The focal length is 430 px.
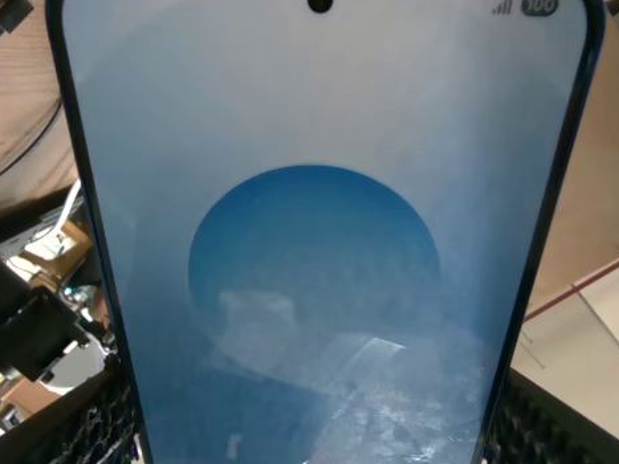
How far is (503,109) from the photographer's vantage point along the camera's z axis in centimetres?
6.5

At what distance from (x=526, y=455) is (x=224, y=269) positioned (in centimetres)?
6.4

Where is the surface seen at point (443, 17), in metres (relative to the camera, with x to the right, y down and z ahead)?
(0.019, -0.031, 0.061)

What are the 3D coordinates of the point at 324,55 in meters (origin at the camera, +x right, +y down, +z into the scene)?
(0.002, -0.026, 0.064)

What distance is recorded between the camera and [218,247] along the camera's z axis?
3.01 inches

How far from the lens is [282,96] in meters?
0.066

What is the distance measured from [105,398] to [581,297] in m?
3.509

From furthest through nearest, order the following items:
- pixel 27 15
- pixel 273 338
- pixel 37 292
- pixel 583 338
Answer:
pixel 583 338
pixel 37 292
pixel 27 15
pixel 273 338

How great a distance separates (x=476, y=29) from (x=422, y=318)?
4.9cm

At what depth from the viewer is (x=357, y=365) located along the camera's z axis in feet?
0.278

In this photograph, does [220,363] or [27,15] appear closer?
[220,363]

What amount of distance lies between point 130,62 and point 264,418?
72 mm

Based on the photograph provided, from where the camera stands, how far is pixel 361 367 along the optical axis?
0.085 metres

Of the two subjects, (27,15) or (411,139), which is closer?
(411,139)

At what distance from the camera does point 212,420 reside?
0.092 metres

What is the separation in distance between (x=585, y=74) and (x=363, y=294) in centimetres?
4.9

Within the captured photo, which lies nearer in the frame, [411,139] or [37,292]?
[411,139]

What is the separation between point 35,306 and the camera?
458 millimetres

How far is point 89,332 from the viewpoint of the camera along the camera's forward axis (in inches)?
19.09

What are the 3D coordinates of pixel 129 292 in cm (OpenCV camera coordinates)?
(-3.4, 1.1, 8.1)

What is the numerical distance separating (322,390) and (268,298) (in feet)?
0.078

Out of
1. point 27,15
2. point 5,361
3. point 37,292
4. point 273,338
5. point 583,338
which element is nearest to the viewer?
point 273,338

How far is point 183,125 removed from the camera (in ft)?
0.227
